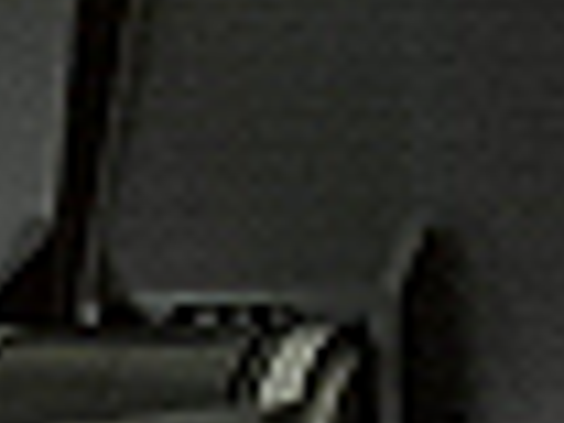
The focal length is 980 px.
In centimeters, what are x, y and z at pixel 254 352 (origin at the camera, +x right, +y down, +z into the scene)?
(-0.9, 5.2, 36.3)

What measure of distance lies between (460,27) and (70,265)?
9.35 inches

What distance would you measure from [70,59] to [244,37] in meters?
0.093

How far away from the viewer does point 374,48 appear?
0.472 meters

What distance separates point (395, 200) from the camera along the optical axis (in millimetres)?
445

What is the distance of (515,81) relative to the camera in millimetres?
414

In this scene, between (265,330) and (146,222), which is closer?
(265,330)

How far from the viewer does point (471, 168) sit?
41.6 centimetres

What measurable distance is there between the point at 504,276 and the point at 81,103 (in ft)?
0.836

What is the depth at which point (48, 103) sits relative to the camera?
1.766 ft

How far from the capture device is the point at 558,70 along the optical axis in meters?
0.407

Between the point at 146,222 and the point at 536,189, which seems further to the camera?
the point at 146,222

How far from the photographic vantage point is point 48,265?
520mm

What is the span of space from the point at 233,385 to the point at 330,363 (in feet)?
0.120

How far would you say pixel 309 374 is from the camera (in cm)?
35.3

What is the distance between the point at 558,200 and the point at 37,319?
270mm

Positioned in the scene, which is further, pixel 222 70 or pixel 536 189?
pixel 222 70

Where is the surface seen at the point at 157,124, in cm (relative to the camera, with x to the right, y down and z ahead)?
(-6.4, -4.6, 53.4)

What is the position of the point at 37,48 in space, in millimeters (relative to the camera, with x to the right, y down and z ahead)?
(-127, -86, 547)

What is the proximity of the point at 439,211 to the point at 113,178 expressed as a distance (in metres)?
0.197

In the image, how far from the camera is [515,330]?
393mm
